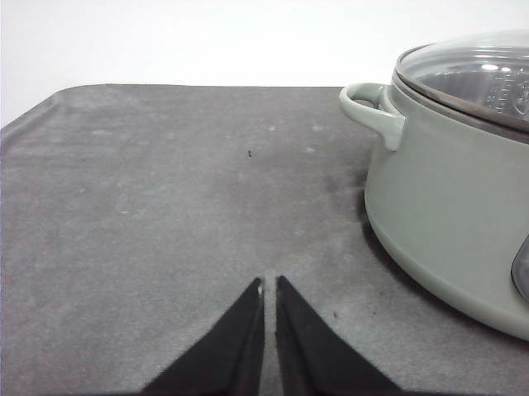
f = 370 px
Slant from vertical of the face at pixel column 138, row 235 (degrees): 90 degrees
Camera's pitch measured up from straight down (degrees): 57 degrees
